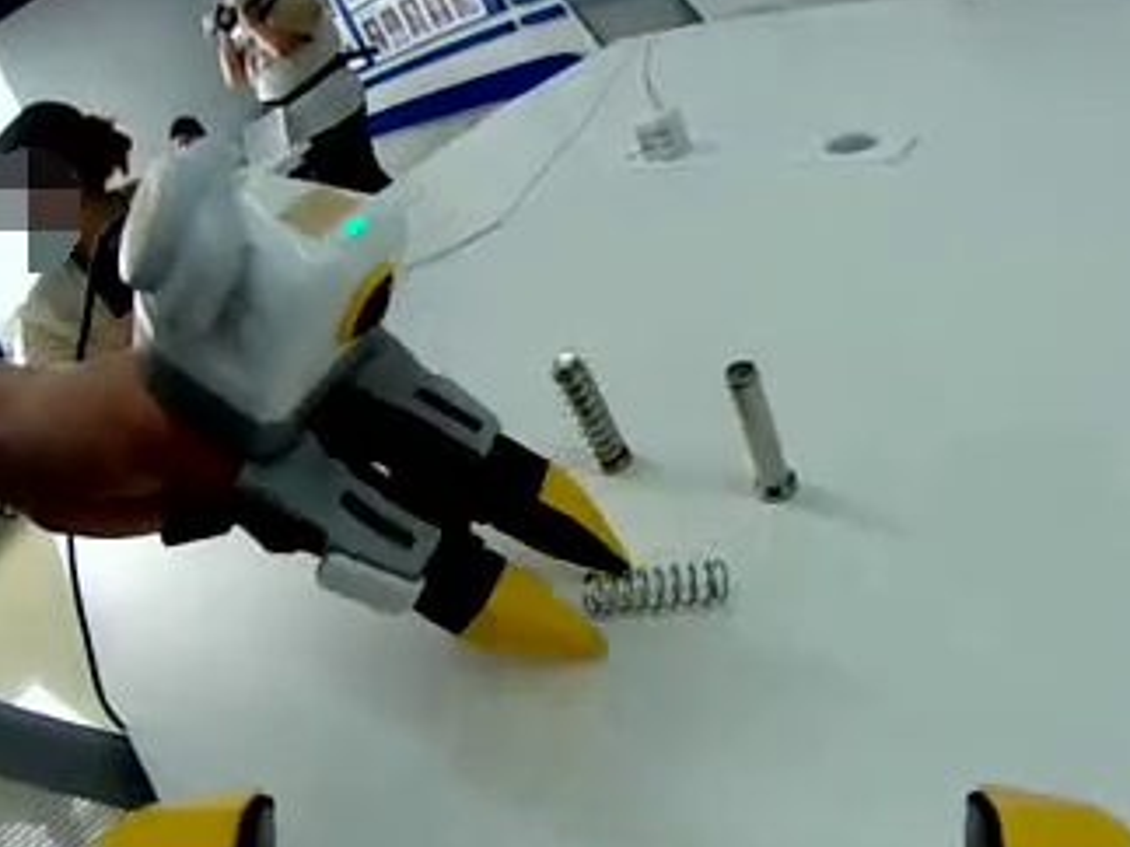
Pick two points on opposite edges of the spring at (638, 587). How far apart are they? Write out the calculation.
Actual size ≈ 5.4 cm
Endpoints: (581, 593), (727, 580)
Size in the image = √((727 - 581)² + (593 - 580)²) = 147 px
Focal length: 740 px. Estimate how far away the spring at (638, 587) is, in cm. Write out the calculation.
Depth = focal length · actual size / size in the image = 740 · 5.4 / 147 = 27.2 cm
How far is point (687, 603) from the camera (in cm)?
25.3
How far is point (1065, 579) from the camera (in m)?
0.201
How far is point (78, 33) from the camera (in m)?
3.001
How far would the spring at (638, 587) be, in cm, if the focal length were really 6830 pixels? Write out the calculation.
Depth = focal length · actual size / size in the image = 6830 · 5.4 / 147 = 250.9 cm
